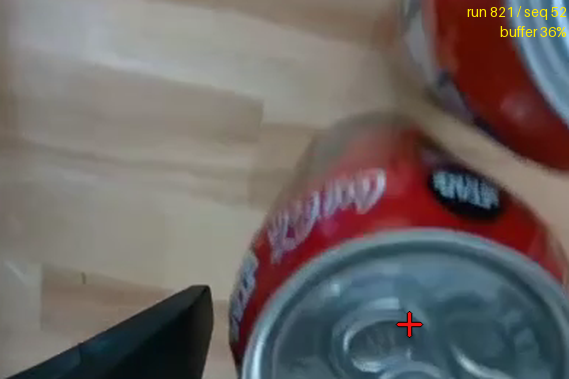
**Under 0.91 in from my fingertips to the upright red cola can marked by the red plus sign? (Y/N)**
N

